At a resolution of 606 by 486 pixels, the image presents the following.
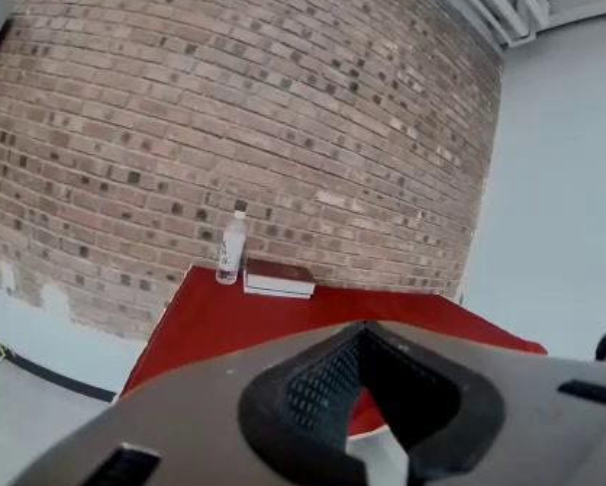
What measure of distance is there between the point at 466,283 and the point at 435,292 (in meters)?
0.237

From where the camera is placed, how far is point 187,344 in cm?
39.4

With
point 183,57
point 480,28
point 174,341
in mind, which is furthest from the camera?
point 480,28

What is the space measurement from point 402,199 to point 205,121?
852 mm

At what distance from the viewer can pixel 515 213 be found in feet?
2.765

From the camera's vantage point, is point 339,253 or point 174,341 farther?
point 339,253

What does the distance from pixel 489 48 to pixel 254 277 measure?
6.570 ft

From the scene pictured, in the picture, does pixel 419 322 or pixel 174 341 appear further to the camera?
pixel 419 322

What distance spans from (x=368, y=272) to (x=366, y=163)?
485mm

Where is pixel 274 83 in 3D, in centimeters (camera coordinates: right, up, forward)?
(-12.7, 55.8, 67.3)

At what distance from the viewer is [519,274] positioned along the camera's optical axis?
79.2cm

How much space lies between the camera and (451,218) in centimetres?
101.9

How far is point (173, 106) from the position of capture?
2.058 feet

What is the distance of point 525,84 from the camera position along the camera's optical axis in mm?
716

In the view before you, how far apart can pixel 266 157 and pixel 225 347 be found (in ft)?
1.942

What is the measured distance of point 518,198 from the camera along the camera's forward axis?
0.828m

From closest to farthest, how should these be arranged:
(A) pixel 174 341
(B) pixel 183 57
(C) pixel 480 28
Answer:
(A) pixel 174 341, (B) pixel 183 57, (C) pixel 480 28

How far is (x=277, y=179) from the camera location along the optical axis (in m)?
0.770

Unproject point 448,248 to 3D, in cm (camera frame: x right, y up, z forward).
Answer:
(81.7, -5.1, 106.6)

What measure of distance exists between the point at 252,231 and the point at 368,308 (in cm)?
49.5

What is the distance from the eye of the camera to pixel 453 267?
1.113 metres

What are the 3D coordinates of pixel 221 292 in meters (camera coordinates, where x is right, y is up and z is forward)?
(-0.234, -0.140, 0.630)
